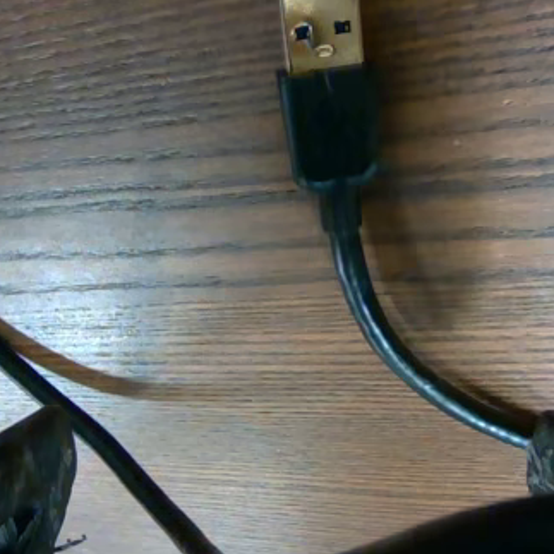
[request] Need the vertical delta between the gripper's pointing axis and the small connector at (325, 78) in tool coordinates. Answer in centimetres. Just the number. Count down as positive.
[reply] -5.8
